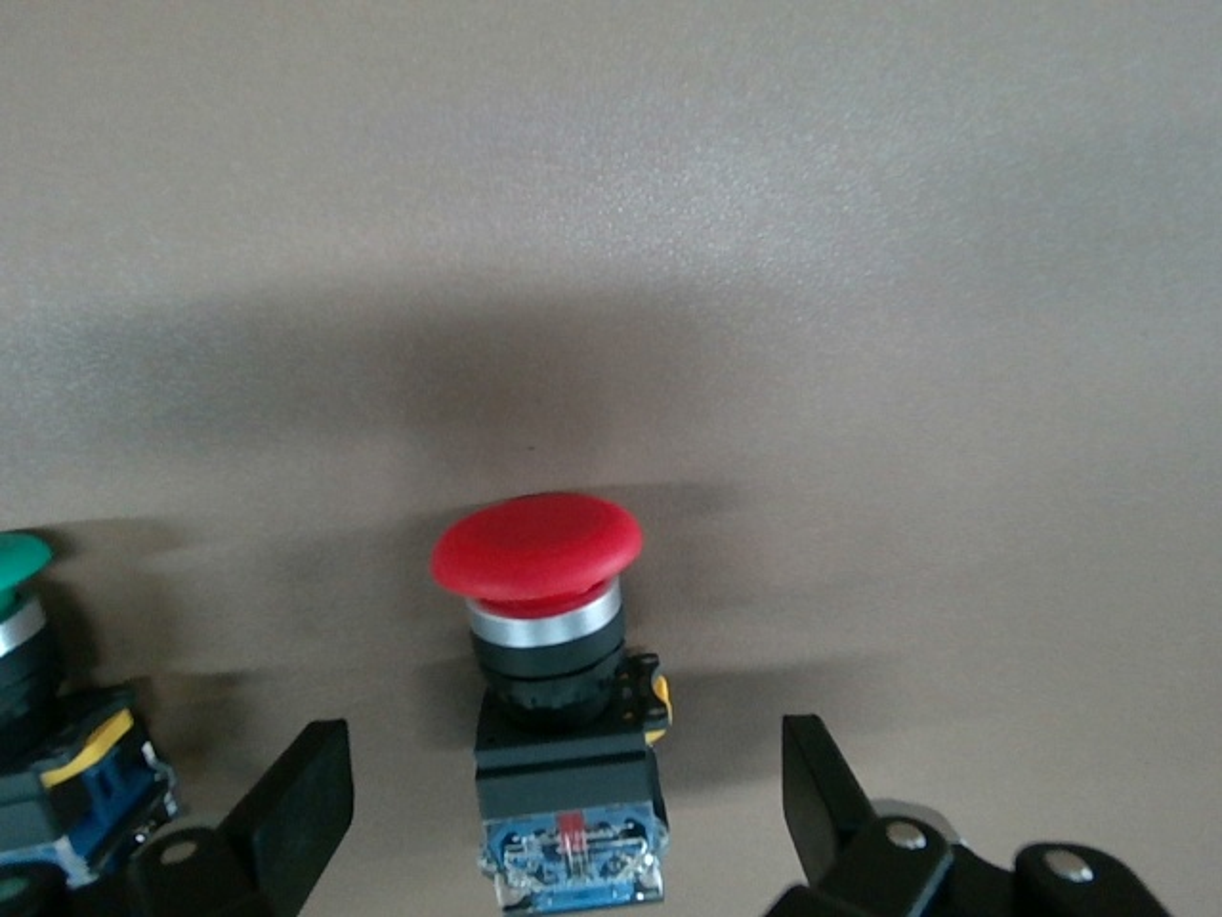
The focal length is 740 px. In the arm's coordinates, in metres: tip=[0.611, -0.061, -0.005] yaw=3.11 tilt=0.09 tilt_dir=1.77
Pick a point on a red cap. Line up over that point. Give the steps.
Red cap: pixel (541, 554)
Spot straight below the gripper: (567, 730)
Offset right in the picture ≈ -0.003 m
Offset up in the picture ≈ 0.050 m
Picture right, in the arm's axes = (cos(yaw), sin(yaw)) = (cos(3.11), sin(3.11)) = (-1.000, 0.032)
Picture up, in the arm's axes = (-sin(yaw), cos(yaw)) = (-0.032, -1.000)
Move = offset right × picture right + offset up × picture up = -0.003 × (-1.000, 0.032) + 0.050 × (-0.032, -1.000) = (0.001, -0.050) m
New position = tip + move = (0.611, -0.061) + (0.001, -0.050) = (0.612, -0.111) m
Distance to move = √(0.001² + (-0.050)²) = 0.050 m
Lined up before moving (within 0.02 m)? 0.050 ≥ 0.02, so no
